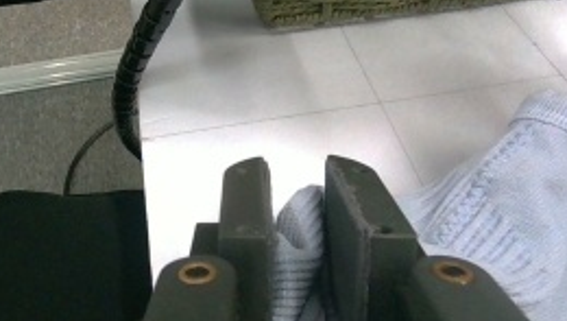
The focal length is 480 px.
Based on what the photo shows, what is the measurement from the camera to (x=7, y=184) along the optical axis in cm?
96.8

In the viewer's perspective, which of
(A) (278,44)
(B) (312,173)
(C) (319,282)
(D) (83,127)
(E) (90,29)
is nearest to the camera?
(C) (319,282)

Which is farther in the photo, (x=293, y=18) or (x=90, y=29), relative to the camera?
(x=90, y=29)

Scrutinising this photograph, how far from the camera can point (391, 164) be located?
0.651 ft

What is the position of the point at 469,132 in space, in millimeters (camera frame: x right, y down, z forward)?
(81, -12, 211)

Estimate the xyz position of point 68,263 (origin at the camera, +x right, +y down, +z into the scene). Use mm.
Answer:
(-118, 56, 251)

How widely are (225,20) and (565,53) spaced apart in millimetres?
173

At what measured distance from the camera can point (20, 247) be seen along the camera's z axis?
9.96 inches

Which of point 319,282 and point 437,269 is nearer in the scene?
point 437,269

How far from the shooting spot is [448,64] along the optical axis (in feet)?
0.778

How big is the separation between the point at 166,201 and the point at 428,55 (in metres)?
0.147

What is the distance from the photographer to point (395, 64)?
0.773 ft

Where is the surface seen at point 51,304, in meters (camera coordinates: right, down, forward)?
(-0.119, 0.074, 0.233)

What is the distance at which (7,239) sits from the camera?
0.256m

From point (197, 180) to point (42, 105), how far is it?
107.1 cm

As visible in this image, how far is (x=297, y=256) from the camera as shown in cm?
9.9

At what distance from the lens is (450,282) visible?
70 millimetres

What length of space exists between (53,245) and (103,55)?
1.053 m

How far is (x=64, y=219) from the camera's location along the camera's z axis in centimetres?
27.6

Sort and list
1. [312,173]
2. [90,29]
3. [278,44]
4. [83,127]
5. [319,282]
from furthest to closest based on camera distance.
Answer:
[90,29], [83,127], [278,44], [312,173], [319,282]

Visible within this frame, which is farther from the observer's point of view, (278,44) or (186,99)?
(278,44)

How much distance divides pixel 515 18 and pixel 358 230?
22.9cm

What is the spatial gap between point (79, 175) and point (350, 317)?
1.012 metres
